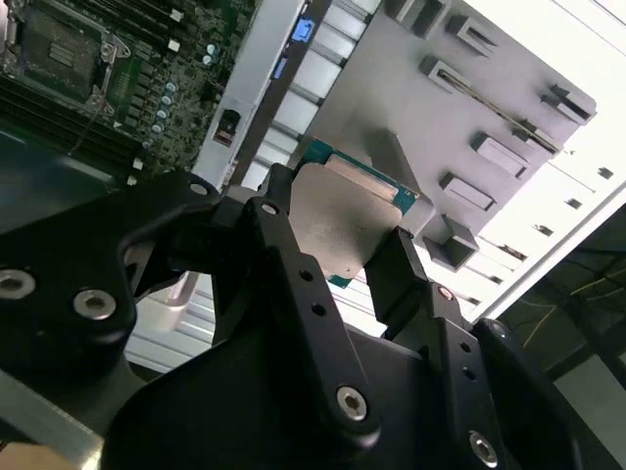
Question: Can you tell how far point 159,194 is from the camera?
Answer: Somewhere near 94 millimeters.

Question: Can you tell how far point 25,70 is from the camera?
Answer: Somewhere near 327 millimeters.

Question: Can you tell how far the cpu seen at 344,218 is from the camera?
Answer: Somewhere near 143 millimeters.

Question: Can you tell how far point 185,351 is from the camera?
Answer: Somewhere near 545 millimeters.

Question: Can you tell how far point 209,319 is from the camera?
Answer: Somewhere near 514 millimeters.

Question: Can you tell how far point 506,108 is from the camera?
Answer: Somewhere near 353 millimeters.

